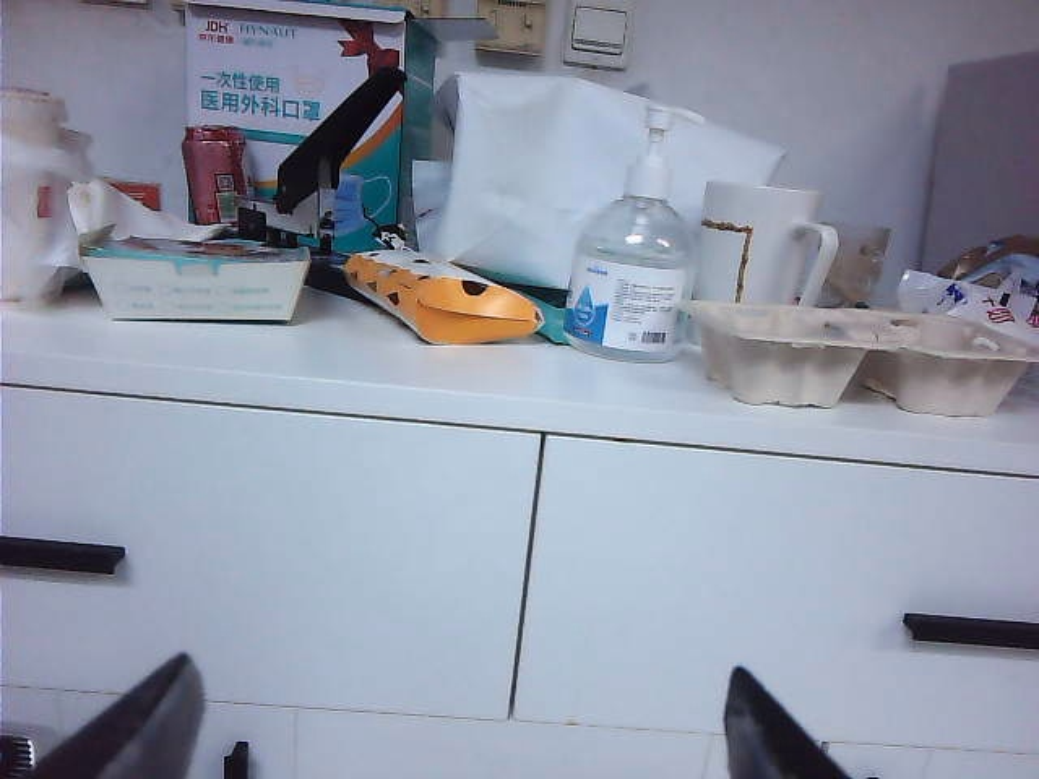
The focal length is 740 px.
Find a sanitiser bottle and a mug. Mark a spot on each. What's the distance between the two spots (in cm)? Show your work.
Sanitiser bottle: pixel (630, 275), depth ≈ 48.3 cm
Mug: pixel (760, 245), depth ≈ 53.2 cm
Gap in the image plane ≈ 10.4 cm
Depth gap = 53.2 - 48.3 = 4.9 cm
Total distance = sqrt(gap in the image plane^2 + depth gap^2) = sqrt(10.4^2 + 4.9^2) = 11.5 cm
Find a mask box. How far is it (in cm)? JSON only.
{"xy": [284, 81], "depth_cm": 78.9}
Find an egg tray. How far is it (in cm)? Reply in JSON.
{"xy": [853, 349], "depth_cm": 42.3}
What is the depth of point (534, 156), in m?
0.598
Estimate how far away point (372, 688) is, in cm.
44.8
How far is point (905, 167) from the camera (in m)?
1.031
